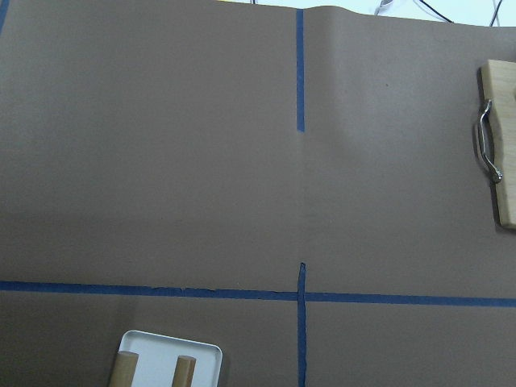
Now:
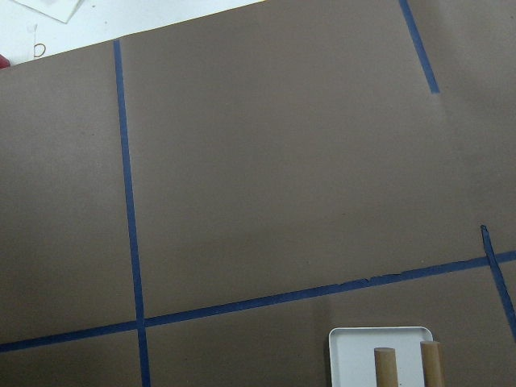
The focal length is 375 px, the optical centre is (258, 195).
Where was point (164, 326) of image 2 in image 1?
out of view
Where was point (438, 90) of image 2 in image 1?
[303, 129]
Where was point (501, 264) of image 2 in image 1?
[308, 302]
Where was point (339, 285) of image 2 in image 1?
[152, 288]
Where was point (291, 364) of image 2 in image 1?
[77, 358]
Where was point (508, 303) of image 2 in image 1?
[302, 340]
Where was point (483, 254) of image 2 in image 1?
[295, 289]
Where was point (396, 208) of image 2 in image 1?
[231, 227]
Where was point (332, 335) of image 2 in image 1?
[127, 337]
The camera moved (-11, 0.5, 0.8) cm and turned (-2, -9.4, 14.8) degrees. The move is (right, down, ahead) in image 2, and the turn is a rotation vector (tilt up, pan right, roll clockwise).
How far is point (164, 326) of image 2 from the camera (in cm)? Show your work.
In image 1: out of view, so can't triangulate
Estimated depth ≈ 43.6 cm
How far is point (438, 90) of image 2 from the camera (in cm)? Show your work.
In image 1: (303, 129)
Lens distortion: small
Without the rotation = (303, 129) rotated by (2, 9.4, -14.8) degrees = (346, 96)
Shift in x = 346 − 438 = -92 px
Pixels from centre = 346 − 258 = 88 px
Depth = (focal length × move right − pixels from centre × move ahead) / shift = (375 × (-11) − 88 × 0.8) / (-92) = (-4125 − 70.4) / (-92) = -4195.4 / (-92) = 45.6 cm
